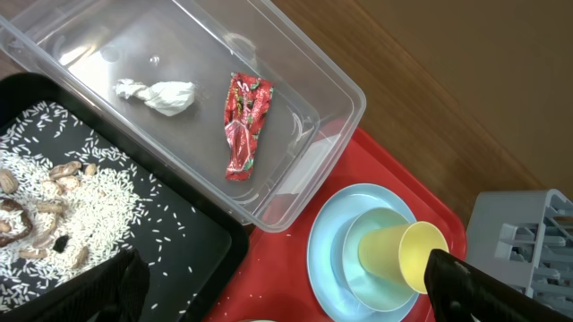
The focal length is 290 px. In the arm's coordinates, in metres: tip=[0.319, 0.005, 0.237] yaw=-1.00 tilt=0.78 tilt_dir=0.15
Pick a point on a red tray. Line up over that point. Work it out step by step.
Red tray: at (267, 294)
Where the gripper would land: (201, 241)
Error right in the image ≈ 0.078 m
Error up in the image ≈ -0.058 m
Image right, in the arm's axes = (cos(yaw), sin(yaw)) = (cos(-1.00), sin(-1.00)) = (0.540, -0.841)
Image up, in the arm's axes = (-sin(yaw), cos(yaw)) = (0.841, 0.540)
Move = error right * image right + error up * image up = 0.078 * (0.540, -0.841) + (-0.058) * (0.841, 0.540) = (-0.007, -0.097) m
New position = tip + move = (0.319, 0.005) + (-0.007, -0.097) = (0.312, -0.092) m
Length of the move = sqrt((-0.007)^2 + (-0.097)^2) = 0.097 m
Lined up to begin with (within 0.02 m)? 0.097 >= 0.02, so no
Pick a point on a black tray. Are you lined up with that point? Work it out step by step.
Black tray: at (211, 249)
Where the gripper would land: (201, 241)
Error right in the image ≈ 0.012 m
Error up in the image ≈ -0.008 m
Image right, in the arm's axes = (cos(yaw), sin(yaw)) = (cos(-1.00), sin(-1.00)) = (0.540, -0.841)
Image up, in the arm's axes = (-sin(yaw), cos(yaw)) = (0.841, 0.540)
Move = error right * image right + error up * image up = 0.012 * (0.540, -0.841) + (-0.008) * (0.841, 0.540) = (0.000, -0.014) m
New position = tip + move = (0.319, 0.005) + (0.000, -0.014) = (0.319, -0.009) m
Length of the move = sqrt(0.000^2 + (-0.014)^2) = 0.014 m
Lined up (within 0.02 m)? 0.014 < 0.02, so yes
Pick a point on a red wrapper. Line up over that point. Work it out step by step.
Red wrapper: at (249, 97)
Where the gripper would land: (201, 241)
Error right in the image ≈ 0.042 m
Error up in the image ≈ 0.173 m
Image right, in the arm's axes = (cos(yaw), sin(yaw)) = (cos(-1.00), sin(-1.00)) = (0.540, -0.841)
Image up, in the arm's axes = (-sin(yaw), cos(yaw)) = (0.841, 0.540)
Move = error right * image right + error up * image up = 0.042 * (0.540, -0.841) + 0.173 * (0.841, 0.540) = (0.168, 0.058) m
New position = tip + move = (0.319, 0.005) + (0.168, 0.058) = (0.487, 0.063) m
Length of the move = sqrt(0.168^2 + 0.058^2) = 0.178 m
Lined up to begin with (within 0.02 m)? 0.178 >= 0.02, so no
